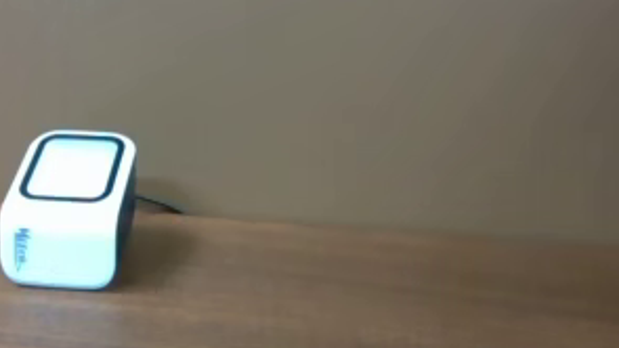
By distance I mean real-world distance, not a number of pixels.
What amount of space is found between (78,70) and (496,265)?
15.65 inches

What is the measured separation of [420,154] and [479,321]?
17.0 cm

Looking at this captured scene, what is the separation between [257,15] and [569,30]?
0.817 ft

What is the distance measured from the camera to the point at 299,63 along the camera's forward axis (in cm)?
59.0

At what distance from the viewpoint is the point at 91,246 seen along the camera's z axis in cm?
48.0

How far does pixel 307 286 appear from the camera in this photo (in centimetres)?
53.2

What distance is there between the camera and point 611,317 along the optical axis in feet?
1.722

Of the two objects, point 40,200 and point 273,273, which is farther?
point 273,273

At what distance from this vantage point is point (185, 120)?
60.7 centimetres

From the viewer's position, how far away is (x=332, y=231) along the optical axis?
24.79 inches

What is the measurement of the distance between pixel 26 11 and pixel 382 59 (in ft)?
1.010

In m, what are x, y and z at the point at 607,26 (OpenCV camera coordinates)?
(0.231, -0.115, 0.581)

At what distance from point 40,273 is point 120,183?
0.091 m

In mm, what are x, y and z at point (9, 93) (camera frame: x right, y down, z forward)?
(-274, -75, 599)

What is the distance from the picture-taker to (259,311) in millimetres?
489

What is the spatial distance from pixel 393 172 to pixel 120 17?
0.898 ft

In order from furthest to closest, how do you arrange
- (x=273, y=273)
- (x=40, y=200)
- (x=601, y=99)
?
(x=601, y=99), (x=273, y=273), (x=40, y=200)

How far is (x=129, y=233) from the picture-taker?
1.805ft

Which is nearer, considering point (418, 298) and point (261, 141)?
point (418, 298)

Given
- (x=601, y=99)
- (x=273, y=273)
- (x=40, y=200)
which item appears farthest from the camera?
(x=601, y=99)

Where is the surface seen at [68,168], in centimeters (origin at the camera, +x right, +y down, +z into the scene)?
(-19.1, -0.5, 52.1)

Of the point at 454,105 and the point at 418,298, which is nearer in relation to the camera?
the point at 418,298

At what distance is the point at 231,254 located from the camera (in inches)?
22.52
